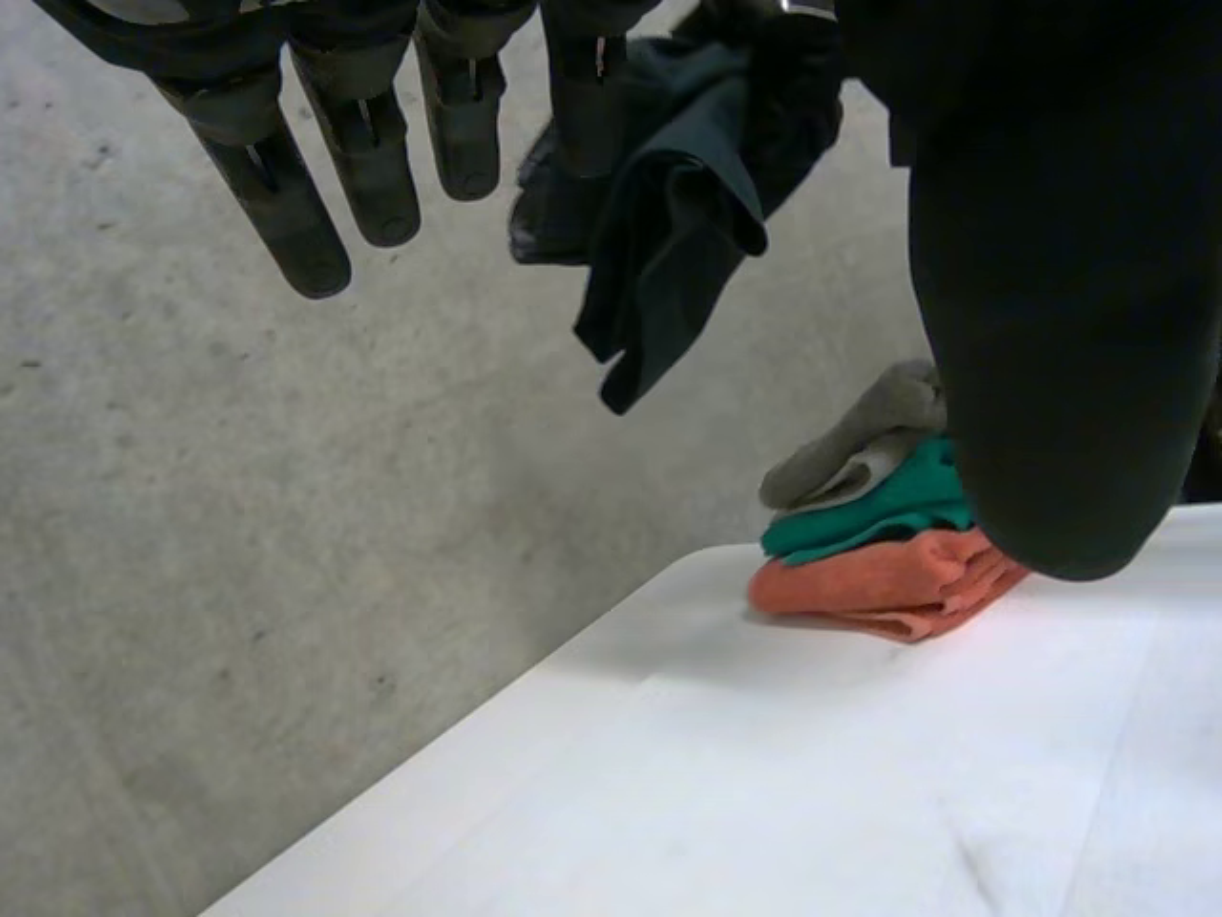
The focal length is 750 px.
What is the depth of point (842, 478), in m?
0.586
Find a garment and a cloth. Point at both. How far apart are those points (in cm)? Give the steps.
Garment: at (919, 497), depth ≈ 54.3 cm
Cloth: at (898, 591), depth ≈ 54.3 cm
Gap across the image ≈ 7.0 cm
Depth gap = 54.3 - 54.3 = 0.0 cm
Distance = √(gap across the image² + depth gap²) = √(7.0² + 0.0²) = 7.0 cm
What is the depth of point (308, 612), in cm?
65.1
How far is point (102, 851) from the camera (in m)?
0.533
